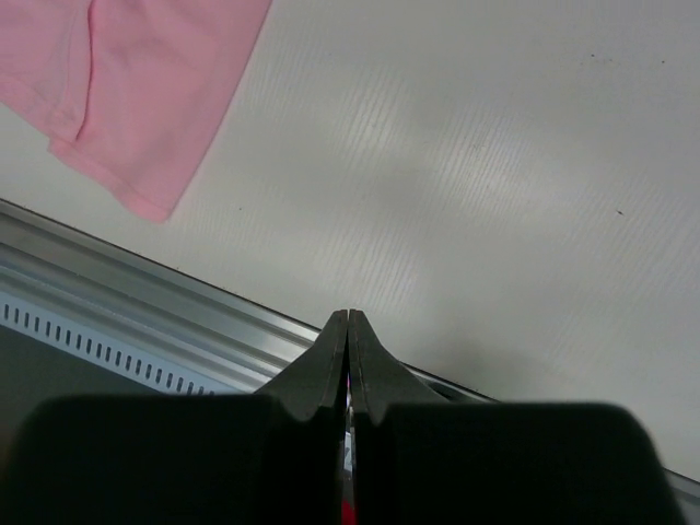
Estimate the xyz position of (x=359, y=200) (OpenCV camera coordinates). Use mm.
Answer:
(6, -53, 335)

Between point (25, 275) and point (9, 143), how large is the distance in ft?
0.392

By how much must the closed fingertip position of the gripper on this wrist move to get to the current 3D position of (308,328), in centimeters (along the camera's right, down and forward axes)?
(-3.6, 3.5, 22.6)

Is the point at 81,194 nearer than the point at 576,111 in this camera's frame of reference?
No

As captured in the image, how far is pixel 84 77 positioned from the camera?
1.091ft

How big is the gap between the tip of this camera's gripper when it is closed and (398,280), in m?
0.205

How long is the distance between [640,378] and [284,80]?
1.206 feet

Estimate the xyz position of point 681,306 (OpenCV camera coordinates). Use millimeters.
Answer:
(253, 29, 323)

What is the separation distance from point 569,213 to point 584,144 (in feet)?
0.162

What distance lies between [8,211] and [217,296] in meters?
0.206

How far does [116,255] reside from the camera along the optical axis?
1.250 feet

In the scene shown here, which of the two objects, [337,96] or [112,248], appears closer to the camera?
[337,96]

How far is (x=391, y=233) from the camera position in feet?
1.113

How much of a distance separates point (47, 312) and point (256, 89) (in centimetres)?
29.8

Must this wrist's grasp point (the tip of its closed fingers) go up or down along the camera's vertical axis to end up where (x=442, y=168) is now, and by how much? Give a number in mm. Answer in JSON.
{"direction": "up", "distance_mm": 92}

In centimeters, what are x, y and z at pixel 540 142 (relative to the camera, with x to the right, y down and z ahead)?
(13.6, -9.0, 30.4)

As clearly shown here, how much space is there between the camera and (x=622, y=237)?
1.033 feet

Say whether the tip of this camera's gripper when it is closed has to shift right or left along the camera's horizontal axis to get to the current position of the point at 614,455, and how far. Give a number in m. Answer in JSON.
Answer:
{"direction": "right", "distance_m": 0.020}

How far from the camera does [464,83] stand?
0.299 metres

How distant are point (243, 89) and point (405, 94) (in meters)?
0.122

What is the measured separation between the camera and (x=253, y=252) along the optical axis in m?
0.361

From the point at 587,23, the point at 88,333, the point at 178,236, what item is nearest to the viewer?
the point at 587,23

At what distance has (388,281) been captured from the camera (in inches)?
13.85

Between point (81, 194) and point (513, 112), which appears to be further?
point (81, 194)

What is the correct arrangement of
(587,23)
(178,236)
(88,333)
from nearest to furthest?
(587,23), (178,236), (88,333)

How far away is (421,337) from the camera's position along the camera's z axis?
1.189ft

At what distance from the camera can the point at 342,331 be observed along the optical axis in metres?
0.119
